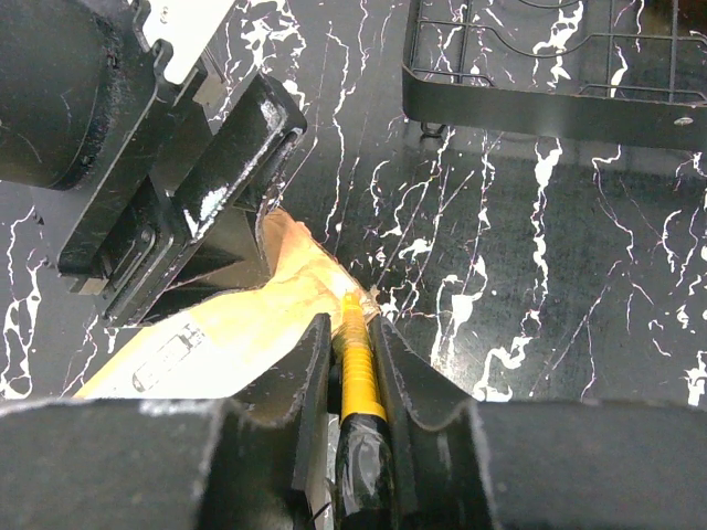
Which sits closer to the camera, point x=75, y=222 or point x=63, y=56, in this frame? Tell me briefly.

Point x=63, y=56, it seems.

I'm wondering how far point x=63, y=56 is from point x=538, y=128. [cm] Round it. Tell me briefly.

About 24 cm apart.

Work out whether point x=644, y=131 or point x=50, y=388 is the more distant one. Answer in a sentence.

Point x=50, y=388 lies farther out.

